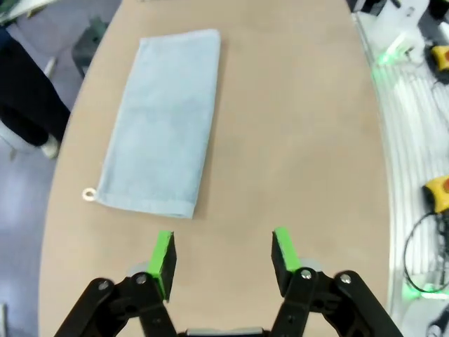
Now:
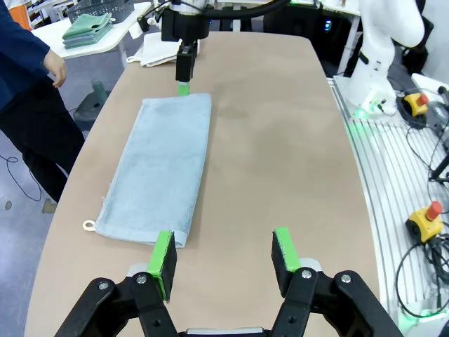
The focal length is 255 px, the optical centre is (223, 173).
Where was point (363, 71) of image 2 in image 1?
[394, 13]
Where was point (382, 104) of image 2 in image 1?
[409, 52]
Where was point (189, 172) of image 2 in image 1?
[195, 129]
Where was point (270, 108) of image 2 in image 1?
[288, 50]
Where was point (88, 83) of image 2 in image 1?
[84, 16]
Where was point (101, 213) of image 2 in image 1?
[100, 182]
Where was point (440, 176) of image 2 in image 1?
out of view
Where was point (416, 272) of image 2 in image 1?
[425, 241]
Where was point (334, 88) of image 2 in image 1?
[358, 25]
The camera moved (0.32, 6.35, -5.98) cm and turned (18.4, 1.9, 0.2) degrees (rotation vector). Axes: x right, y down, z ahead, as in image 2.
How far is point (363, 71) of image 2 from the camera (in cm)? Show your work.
In image 1: (394, 13)
Lens distortion: too large to triangulate
Estimated depth ≈ 68.9 cm
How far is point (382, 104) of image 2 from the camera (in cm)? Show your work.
In image 1: (409, 52)
Lens distortion: too large to triangulate
Estimated depth ≈ 72.8 cm
